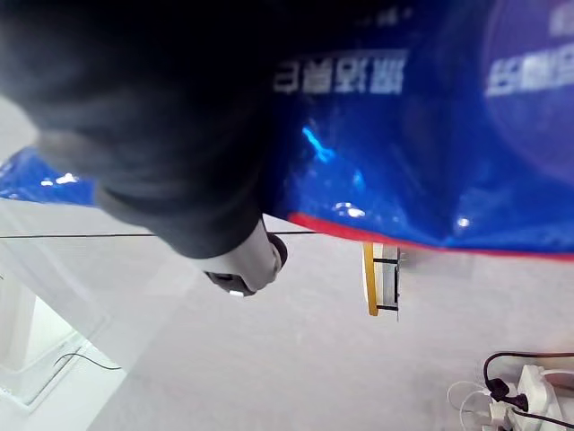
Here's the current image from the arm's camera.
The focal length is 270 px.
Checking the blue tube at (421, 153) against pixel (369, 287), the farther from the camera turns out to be pixel (369, 287).
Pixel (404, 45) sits 6.3cm from the camera.
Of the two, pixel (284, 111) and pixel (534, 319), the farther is pixel (534, 319).
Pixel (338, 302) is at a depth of 64.9cm.
